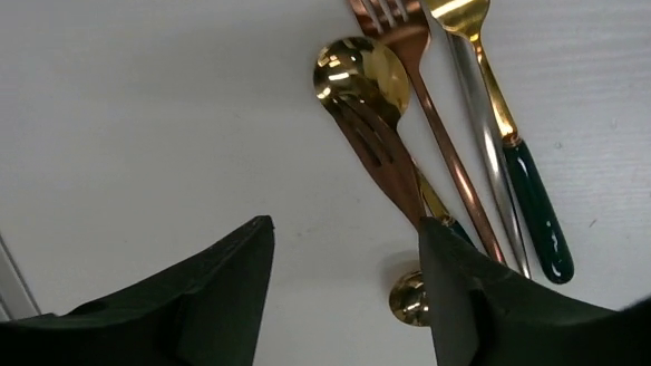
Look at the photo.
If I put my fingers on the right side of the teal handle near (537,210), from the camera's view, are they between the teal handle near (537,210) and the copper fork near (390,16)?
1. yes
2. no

2. no

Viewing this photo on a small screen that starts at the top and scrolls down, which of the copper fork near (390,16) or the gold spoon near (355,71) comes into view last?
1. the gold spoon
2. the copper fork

1. the gold spoon

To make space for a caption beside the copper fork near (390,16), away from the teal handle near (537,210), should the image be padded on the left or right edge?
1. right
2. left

2. left

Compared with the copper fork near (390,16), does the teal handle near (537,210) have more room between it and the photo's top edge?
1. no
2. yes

2. yes

